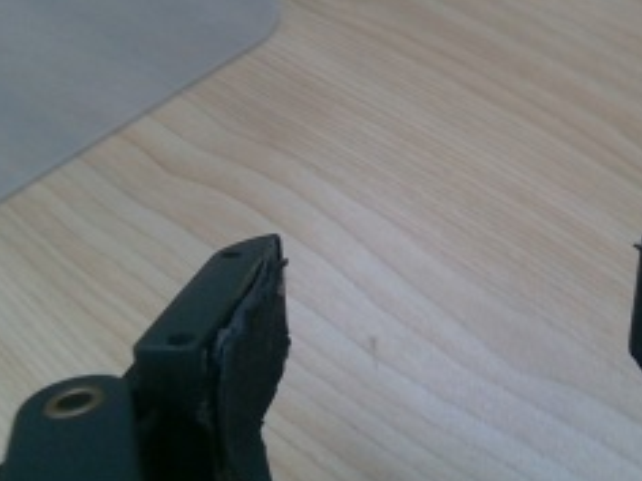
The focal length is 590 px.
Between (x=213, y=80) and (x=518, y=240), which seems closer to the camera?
(x=518, y=240)

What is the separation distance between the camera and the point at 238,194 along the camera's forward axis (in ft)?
0.682

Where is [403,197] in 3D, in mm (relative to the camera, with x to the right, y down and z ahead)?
(29, -15, 204)

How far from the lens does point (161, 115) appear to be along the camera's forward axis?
0.758 ft

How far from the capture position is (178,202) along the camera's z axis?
20.7 centimetres

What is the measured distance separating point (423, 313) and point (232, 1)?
14.0 cm

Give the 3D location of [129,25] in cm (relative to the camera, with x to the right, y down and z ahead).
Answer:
(-6.2, -7.1, 20.4)

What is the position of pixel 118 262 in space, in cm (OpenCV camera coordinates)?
(-6.1, 0.7, 19.4)

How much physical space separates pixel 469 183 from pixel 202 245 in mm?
93

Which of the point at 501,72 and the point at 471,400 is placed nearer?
the point at 471,400

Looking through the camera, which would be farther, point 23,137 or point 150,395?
point 23,137

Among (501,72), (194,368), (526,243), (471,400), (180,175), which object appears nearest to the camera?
(194,368)

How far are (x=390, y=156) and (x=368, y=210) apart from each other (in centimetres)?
2.6

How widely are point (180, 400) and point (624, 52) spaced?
254 millimetres

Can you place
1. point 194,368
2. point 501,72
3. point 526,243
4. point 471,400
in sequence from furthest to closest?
point 501,72, point 526,243, point 471,400, point 194,368

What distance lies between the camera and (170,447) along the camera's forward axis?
73 millimetres

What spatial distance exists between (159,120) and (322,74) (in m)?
0.066

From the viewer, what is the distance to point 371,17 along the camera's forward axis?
0.872ft

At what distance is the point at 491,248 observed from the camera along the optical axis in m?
0.190

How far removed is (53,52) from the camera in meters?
0.192

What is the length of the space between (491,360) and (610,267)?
0.055 m

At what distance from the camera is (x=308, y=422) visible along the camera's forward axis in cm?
16.2

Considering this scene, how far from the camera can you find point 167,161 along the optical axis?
218mm
